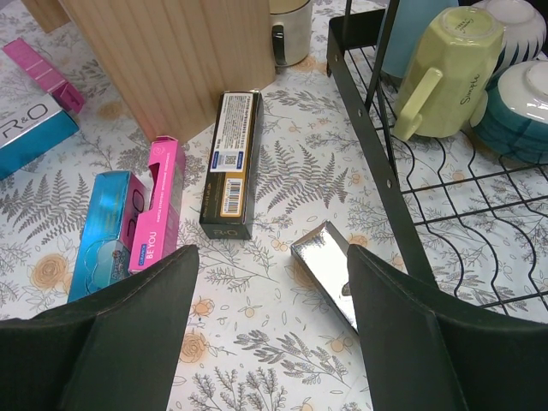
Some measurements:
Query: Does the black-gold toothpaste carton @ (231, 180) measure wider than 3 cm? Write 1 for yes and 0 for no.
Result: 1
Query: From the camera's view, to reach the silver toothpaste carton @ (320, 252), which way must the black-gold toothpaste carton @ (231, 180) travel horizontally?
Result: right
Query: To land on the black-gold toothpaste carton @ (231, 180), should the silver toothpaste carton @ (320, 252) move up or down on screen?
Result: up
